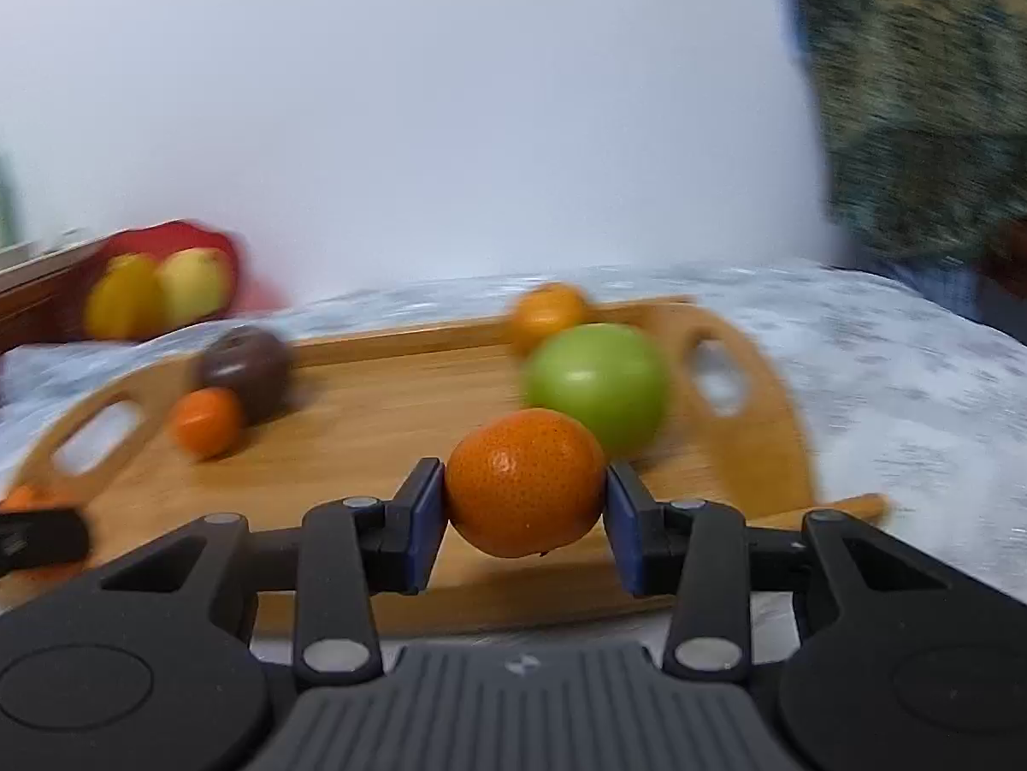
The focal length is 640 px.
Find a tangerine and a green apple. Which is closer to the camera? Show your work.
Tangerine: pixel (525, 477), depth: about 12.1 cm
Green apple: pixel (601, 373), depth: about 23.4 cm
Comparison: 12.1 < 23.4
Closer: tangerine
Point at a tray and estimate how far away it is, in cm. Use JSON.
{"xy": [383, 400], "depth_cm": 35.0}
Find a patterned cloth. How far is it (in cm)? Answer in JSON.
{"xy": [971, 87], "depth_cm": 59.0}
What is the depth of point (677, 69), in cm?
70.3
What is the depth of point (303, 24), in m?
0.672
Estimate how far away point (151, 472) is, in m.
0.287
